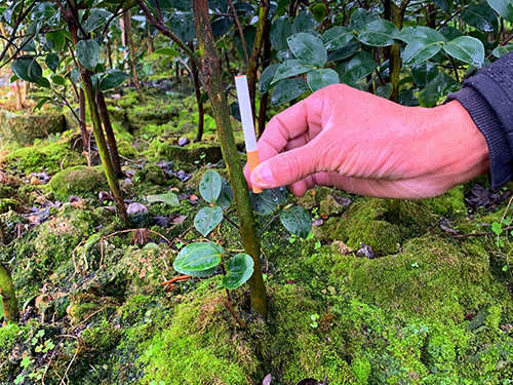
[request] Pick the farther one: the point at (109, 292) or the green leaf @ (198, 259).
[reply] The point at (109, 292).
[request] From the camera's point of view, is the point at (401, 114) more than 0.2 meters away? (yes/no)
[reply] Yes.
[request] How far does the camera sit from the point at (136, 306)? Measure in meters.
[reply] 0.558 meters.
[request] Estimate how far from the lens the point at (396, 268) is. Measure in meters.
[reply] 0.581 meters.
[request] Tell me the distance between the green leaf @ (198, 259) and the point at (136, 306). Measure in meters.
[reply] 0.204 meters.
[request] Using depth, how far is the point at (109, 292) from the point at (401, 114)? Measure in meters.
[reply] 0.435 meters.
